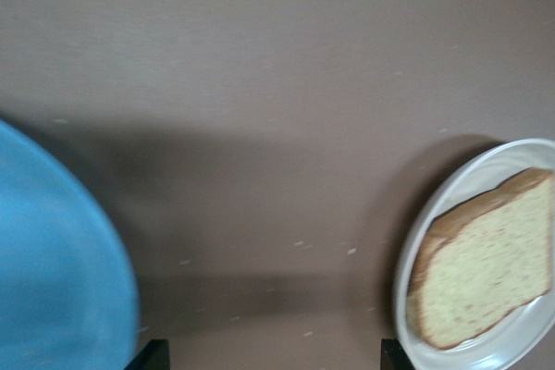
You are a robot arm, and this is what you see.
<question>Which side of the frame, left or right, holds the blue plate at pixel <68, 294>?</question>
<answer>left</answer>
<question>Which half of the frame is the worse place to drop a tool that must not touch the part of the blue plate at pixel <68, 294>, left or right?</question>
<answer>left</answer>
